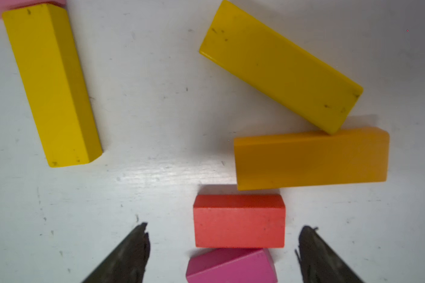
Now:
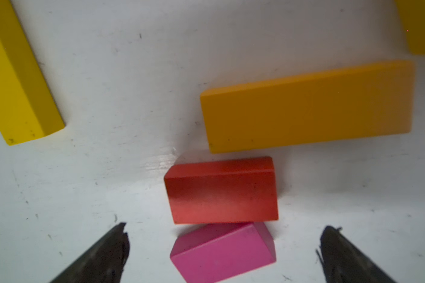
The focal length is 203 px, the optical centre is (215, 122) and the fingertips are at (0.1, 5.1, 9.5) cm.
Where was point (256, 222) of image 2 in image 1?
[265, 248]
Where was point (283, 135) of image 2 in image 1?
[295, 181]
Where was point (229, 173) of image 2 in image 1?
[248, 206]
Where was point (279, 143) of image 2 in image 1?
[290, 184]
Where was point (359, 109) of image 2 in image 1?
[351, 166]
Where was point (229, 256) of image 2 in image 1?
[239, 277]
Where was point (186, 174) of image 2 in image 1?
[212, 205]
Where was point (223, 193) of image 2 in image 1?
[242, 223]
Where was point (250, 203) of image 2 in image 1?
[263, 232]
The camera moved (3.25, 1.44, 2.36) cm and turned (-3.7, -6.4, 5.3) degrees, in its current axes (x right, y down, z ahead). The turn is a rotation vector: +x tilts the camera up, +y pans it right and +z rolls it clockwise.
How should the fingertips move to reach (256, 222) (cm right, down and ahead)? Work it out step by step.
Same point in image 1: (265, 248)
Lens distortion: small
Without the rotation = (265, 248) rotated by (3.7, 6.4, -5.3) degrees = (298, 229)
Shift in x = 298 - 256 = 42 px
Pixels from centre = 298 - 215 = 83 px
Depth = (focal length * move right - pixels from centre * move ahead) / shift = (203 * 3.25 - 83 * 2.36) / 42 = (659.75 - 195.88) / 42 = 463.87 / 42 = 11.0 cm
Right of the camera ~ 2.2 cm
Down from the camera ~ 5.0 cm
Offset = (right, down, depth) - fingertips = (2.2, 5.0, 11.0) - (0.1, 5.1, 9.5) = (2.1, -0.1, 1.5) cm
Between the fingers? maybe
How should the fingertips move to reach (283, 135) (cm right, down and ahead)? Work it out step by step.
Same point in image 1: (295, 181)
Lens distortion: small
Without the rotation = (295, 181) rotated by (3.7, 6.4, -5.3) degrees = (326, 161)
Shift in x = 326 - 283 = 43 px
Pixels from centre = 326 - 215 = 111 px
Depth = (focal length * move right - pixels from centre * move ahead) / shift = (203 * 3.25 - 111 * 2.36) / 43 = (659.75 - 261.96) / 43 = 397.79 / 43 = 9.3 cm
Right of the camera = (x - centre x) * depth / focal length = (283 - 215) * 9.3 / 203 = 3.1 cm
Down from the camera = (y - centre y) * depth / focal length = (135 - 122) * 9.3 / 203 = 0.6 cm
Offset = (right, down, depth) - fingertips = (3.1, 0.6, 9.3) - (0.1, 5.1, 9.5) = (3.0, -4.5, -0.2) cm
Between the fingers? no
